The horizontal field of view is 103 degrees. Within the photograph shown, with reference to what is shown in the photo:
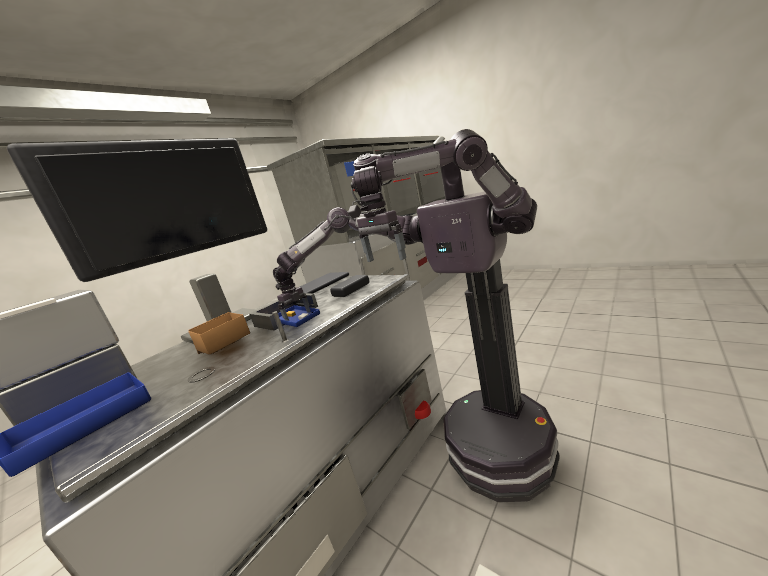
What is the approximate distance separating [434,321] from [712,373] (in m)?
2.062

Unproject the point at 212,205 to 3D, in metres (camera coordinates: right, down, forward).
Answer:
(-0.830, -0.399, 1.477)

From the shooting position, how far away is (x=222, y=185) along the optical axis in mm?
1511

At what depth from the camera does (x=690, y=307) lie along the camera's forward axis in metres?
2.466

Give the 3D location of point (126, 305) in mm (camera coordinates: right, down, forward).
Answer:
(-3251, 221, 3853)

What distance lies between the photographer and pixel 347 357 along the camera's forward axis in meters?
1.310

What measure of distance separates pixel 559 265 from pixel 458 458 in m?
3.324

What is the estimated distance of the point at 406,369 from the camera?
1647 mm

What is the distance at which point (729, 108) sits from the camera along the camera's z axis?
8.690 ft

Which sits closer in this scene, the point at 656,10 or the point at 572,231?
the point at 656,10

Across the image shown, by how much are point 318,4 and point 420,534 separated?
450.7cm

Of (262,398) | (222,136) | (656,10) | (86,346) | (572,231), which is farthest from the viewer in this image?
(222,136)

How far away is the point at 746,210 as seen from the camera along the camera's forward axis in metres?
2.807

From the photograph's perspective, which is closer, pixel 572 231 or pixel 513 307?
pixel 513 307

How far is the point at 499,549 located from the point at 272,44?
503.3 cm

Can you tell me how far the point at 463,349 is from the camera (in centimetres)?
265.8

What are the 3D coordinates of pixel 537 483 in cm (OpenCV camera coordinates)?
(66.4, 84.6, 132.0)

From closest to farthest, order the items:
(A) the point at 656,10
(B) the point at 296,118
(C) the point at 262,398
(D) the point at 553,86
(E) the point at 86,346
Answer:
(C) the point at 262,398 → (E) the point at 86,346 → (A) the point at 656,10 → (D) the point at 553,86 → (B) the point at 296,118

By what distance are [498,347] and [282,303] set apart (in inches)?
39.32

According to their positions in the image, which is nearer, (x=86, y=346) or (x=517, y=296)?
(x=86, y=346)

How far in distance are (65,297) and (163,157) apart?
671 millimetres

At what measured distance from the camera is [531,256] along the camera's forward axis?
4.097 metres

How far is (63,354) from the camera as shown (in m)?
1.053
